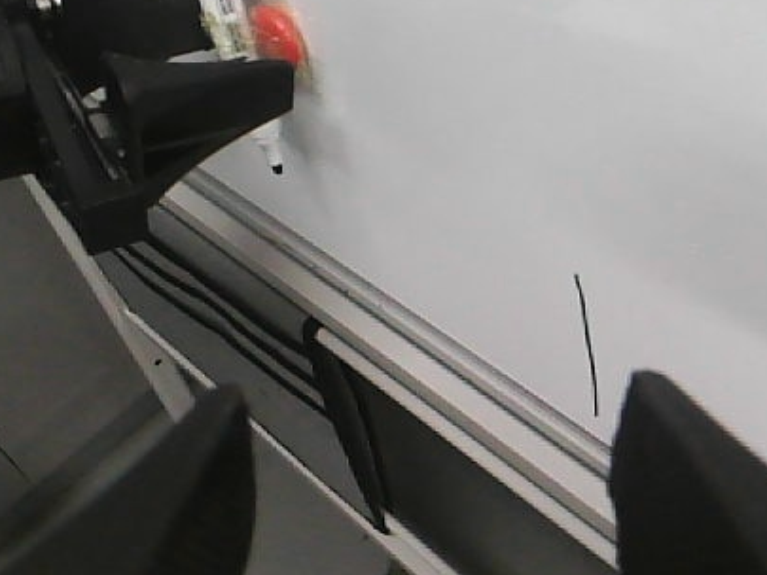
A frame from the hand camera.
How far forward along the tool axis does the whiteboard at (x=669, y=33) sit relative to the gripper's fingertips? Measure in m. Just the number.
0.130
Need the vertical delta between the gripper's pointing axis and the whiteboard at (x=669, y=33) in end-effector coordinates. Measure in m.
up by 0.028
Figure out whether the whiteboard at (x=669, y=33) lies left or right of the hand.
right
